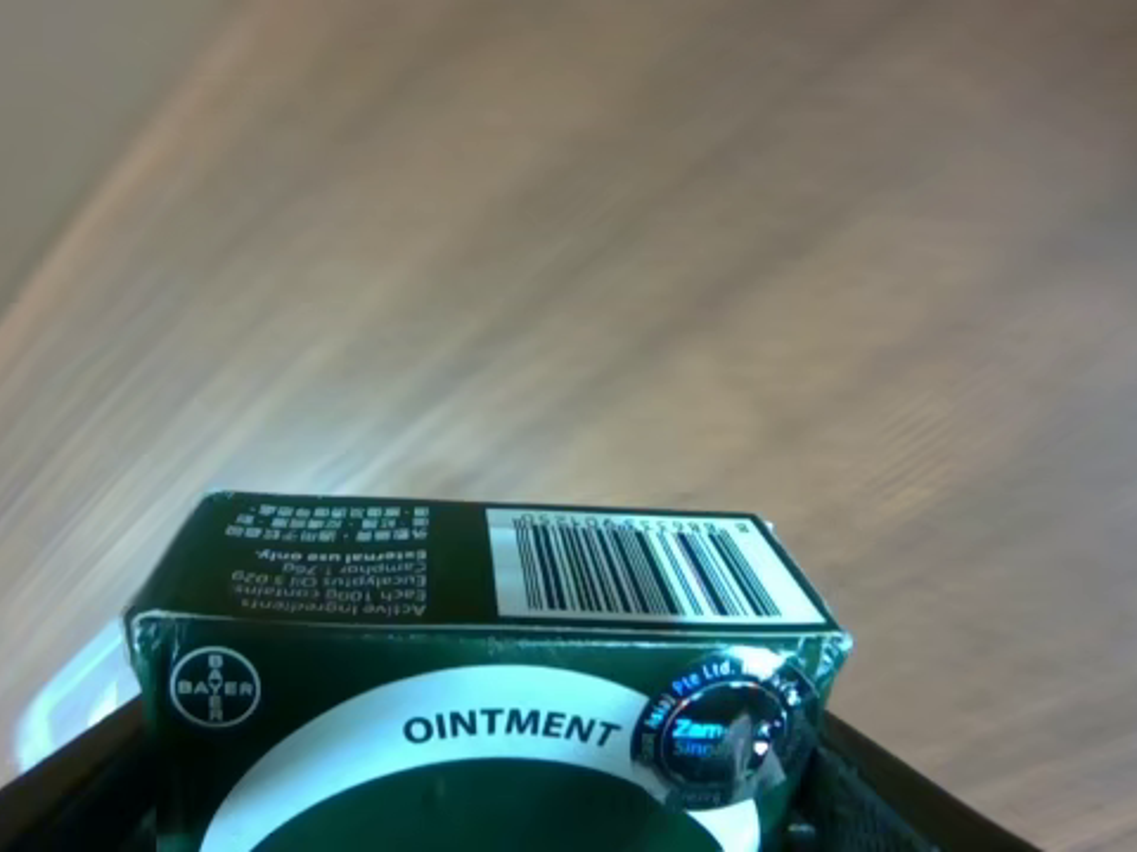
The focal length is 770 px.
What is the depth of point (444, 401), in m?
0.358
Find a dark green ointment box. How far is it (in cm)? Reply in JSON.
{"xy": [453, 675], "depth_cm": 6.7}
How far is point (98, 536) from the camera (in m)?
0.454
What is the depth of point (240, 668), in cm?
6.7
